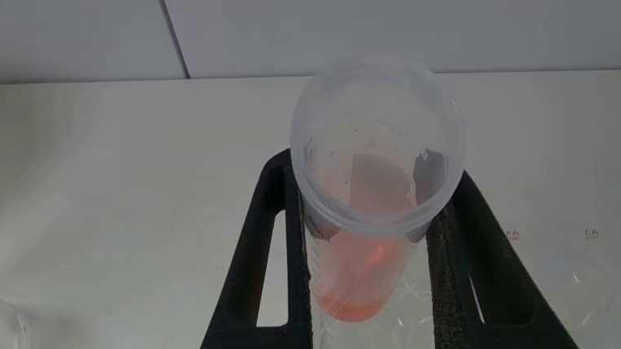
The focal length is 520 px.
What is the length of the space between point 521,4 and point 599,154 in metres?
0.12

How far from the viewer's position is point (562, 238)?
12.47 inches

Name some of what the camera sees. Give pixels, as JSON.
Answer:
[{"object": "clear rack", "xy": [616, 276]}]

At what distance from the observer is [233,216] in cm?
34.2

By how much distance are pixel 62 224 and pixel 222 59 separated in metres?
0.17

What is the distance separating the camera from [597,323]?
28.5 centimetres

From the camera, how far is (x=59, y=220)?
1.144 feet

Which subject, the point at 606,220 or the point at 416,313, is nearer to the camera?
the point at 416,313

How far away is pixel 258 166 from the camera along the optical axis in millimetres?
365

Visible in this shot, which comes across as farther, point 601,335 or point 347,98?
point 601,335

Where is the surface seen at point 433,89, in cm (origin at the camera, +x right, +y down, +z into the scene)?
(2.4, -1.7, 10.3)

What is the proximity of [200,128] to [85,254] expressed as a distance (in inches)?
4.69

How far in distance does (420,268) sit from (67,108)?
29.4 cm

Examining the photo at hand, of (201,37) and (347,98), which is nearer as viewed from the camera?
(347,98)

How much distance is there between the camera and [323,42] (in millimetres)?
385

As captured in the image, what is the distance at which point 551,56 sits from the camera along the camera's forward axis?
388 mm

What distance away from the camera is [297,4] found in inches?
14.13

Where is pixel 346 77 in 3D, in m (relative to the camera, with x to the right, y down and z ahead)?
(0.007, -0.020, 0.106)
